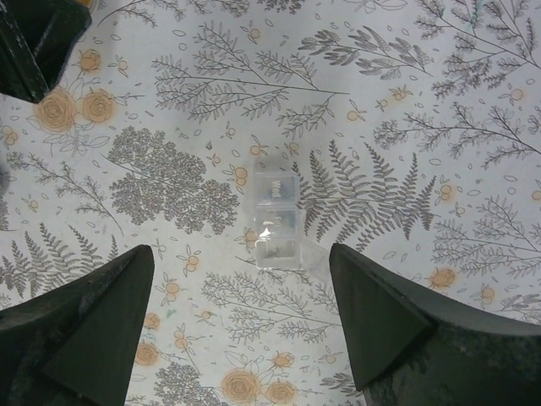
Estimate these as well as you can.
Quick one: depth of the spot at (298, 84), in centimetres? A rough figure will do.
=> 32 cm.
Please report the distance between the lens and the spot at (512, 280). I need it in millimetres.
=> 353 mm.
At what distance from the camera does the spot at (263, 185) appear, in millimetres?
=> 327 mm.
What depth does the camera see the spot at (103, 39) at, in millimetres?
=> 306 mm.
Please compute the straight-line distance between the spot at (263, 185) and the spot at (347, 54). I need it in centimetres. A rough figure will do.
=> 13 cm.
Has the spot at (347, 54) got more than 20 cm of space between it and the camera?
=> Yes.
